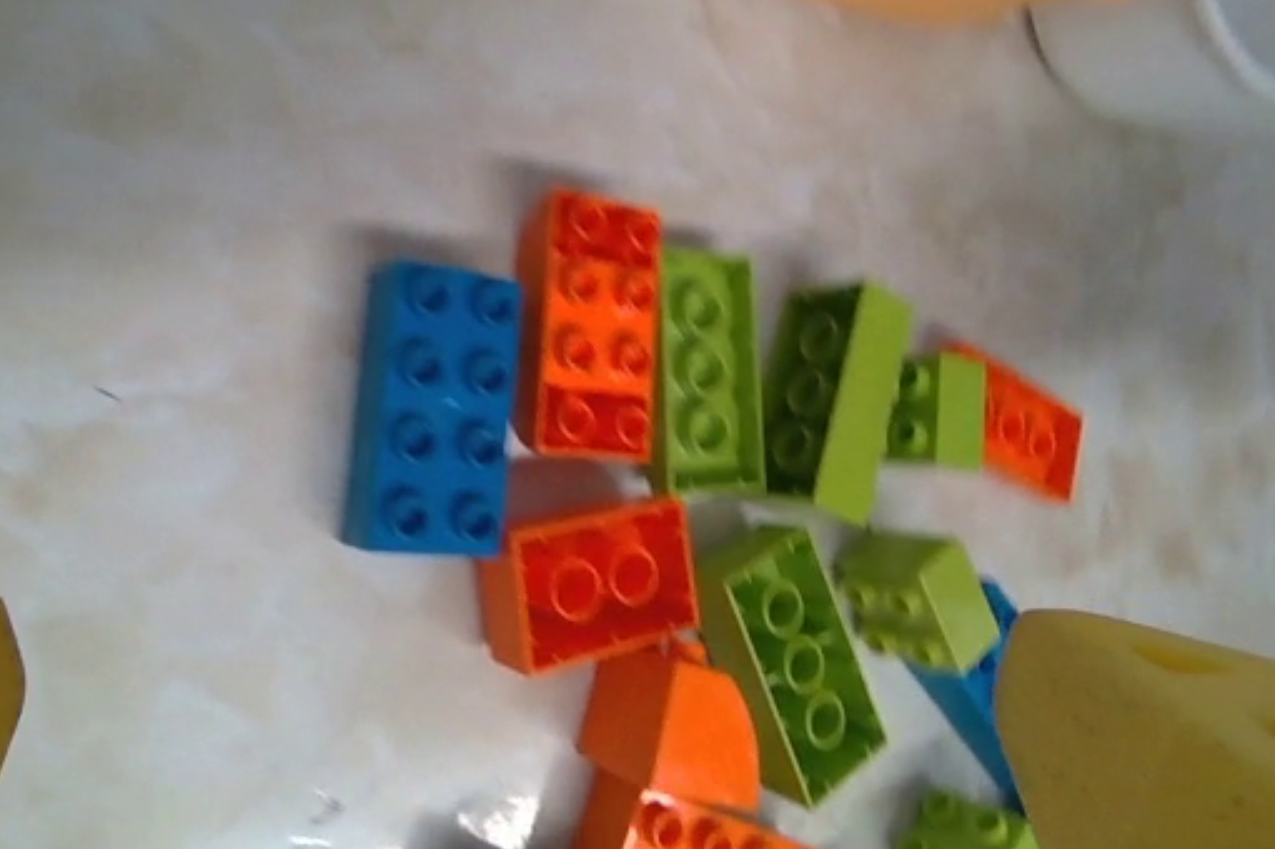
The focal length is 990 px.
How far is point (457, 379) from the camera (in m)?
0.220
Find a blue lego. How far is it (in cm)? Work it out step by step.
Location: (427, 489)
Endpoints: (420, 552), (448, 270)
Span in the image = √((448 − 420)² + (552 − 270)²) = 283 px
True span ≈ 6.2 cm
Distance = focal length × true span ÷ span in the image = 990 × 6.2 ÷ 283 = 21.7 cm
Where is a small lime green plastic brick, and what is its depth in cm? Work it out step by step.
Location: (772, 619)
Endpoints: (740, 542), (834, 788)
Span in the image = √((834 − 740)² + (788 − 542)²) = 263 px
True span ≈ 6.7 cm
Distance = focal length × true span ÷ span in the image = 990 × 6.7 ÷ 263 = 25.2 cm
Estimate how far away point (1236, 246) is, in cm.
41.2
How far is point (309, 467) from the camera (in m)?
0.222
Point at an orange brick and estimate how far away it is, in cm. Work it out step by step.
Location: (587, 251)
Endpoints: (581, 455), (590, 197)
Span in the image = √((590 − 581)² + (455 − 197)²) = 258 px
True span ≈ 6.2 cm
Distance = focal length × true span ÷ span in the image = 990 × 6.2 ÷ 258 = 23.8 cm
